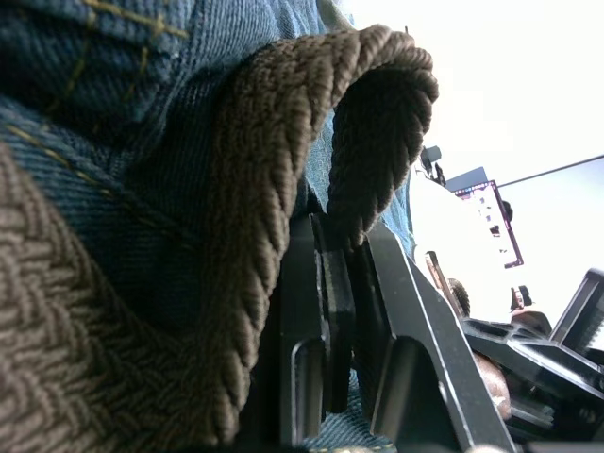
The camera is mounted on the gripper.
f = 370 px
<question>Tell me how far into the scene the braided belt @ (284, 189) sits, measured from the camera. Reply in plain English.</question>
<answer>It's roughly 5.7 cm from the lens.</answer>
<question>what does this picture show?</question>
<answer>a close-up of a thick brown woven strap looping up by black gripper jaws, with blue denim behind it and a bright, washed-out room in the background.</answer>
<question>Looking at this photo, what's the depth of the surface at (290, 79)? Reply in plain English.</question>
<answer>Its depth is about 6.1 cm.</answer>
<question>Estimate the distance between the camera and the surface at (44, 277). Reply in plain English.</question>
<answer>Approximately 5.6 cm.</answer>
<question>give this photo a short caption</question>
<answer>brown woven strap over blue denim</answer>
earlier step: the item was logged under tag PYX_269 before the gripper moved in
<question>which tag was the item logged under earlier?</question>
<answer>PYX_269</answer>
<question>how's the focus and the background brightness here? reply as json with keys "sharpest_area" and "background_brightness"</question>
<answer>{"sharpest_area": "close foreground", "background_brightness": "very bright, washed out"}</answer>
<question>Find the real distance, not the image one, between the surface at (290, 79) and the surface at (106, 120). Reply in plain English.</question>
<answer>Best guess: 3.1 cm.</answer>
